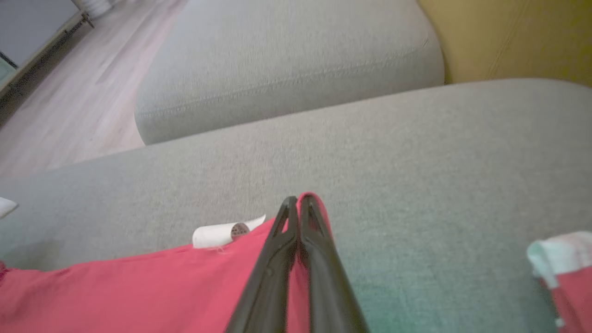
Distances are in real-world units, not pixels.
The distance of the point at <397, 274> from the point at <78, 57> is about 103 inches.
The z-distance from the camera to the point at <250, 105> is 13 inches.
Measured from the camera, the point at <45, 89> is 61 inches away.
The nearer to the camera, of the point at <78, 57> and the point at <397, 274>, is the point at <397, 274>.
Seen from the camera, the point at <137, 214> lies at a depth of 8 inches.
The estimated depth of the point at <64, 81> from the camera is 60 inches.
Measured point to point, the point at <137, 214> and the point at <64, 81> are 83 inches apart.
